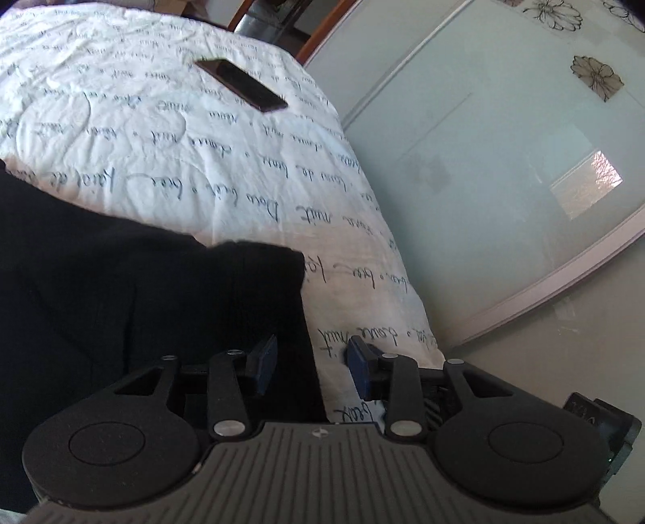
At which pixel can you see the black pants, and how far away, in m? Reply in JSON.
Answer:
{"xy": [121, 290], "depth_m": 0.141}

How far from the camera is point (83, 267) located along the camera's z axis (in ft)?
0.433

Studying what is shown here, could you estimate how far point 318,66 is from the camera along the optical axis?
1.209 meters

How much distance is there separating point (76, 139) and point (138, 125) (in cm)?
6.8

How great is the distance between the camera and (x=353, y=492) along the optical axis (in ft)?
0.136

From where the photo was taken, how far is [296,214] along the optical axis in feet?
0.963

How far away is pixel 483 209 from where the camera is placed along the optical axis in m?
0.521

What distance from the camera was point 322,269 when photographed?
27.3 cm

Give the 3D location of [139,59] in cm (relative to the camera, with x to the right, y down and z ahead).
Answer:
(-24.7, -29.2, 28.3)

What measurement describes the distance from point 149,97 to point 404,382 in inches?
14.26

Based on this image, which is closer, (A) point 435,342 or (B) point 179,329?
(B) point 179,329

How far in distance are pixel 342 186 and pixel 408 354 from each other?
214 mm

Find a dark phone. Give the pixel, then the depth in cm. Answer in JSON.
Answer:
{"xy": [242, 85], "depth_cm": 37.9}

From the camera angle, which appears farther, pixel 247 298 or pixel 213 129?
pixel 213 129

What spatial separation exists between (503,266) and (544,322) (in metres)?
0.131

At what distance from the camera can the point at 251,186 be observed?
0.278 metres

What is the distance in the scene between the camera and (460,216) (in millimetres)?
563

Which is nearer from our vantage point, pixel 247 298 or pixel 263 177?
pixel 247 298

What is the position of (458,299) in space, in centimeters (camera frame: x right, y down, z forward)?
(27.8, 5.8, 54.4)

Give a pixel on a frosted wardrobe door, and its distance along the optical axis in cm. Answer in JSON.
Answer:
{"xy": [504, 141], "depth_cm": 48.3}
